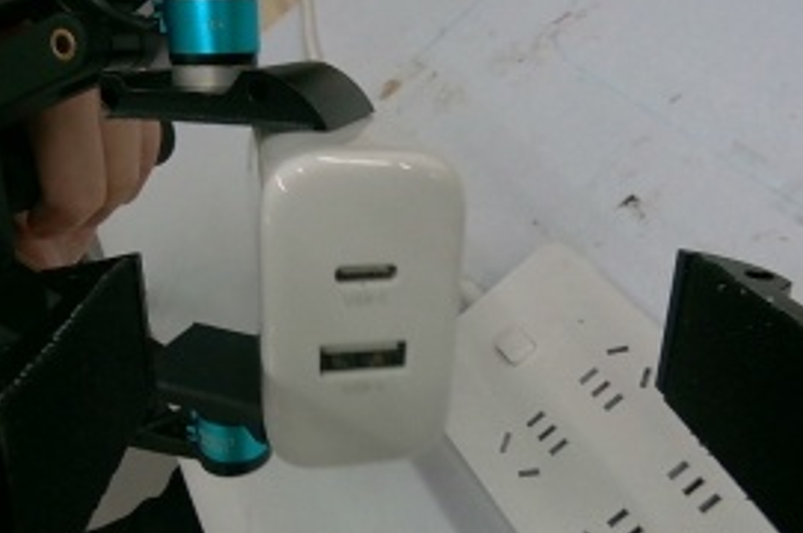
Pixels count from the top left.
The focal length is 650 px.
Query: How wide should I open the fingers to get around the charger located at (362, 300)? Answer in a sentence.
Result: A gripper closing on the charger located at (362, 300) needs an opening of about 2.7 centimetres.
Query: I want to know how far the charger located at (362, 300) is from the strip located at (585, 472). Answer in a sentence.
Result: Going straight from the charger located at (362, 300) to the strip located at (585, 472) covers 17.4 centimetres.
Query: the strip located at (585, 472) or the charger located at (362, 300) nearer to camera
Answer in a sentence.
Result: Between the strip located at (585, 472) and the charger located at (362, 300), the one that comes first in depth is the charger.
